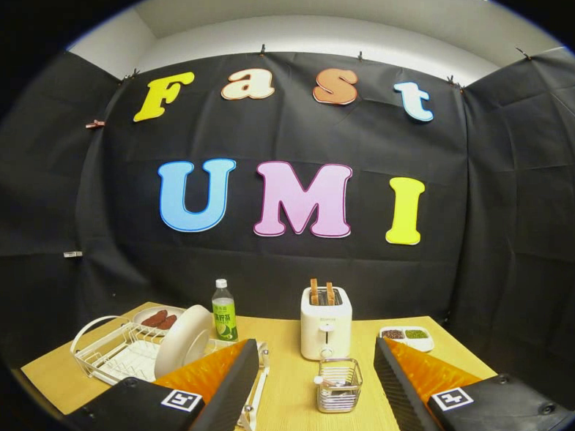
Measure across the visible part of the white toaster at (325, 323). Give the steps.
Actual size ≈ 11.6 cm
Opposite edges: (300, 323), (351, 323)
Apparent size = 351 − 300 = 51 px
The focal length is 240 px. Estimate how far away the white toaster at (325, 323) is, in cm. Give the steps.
Distance from the camera = focal length × actual size / apparent size = 240 × 11.6 / 51 = 54.6 cm
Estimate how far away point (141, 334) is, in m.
0.51
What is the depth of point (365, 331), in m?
0.72
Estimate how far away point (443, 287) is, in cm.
97.9
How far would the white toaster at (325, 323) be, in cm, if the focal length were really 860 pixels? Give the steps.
Distance from the camera = focal length × actual size / apparent size = 860 × 11.6 / 51 = 195.6 cm
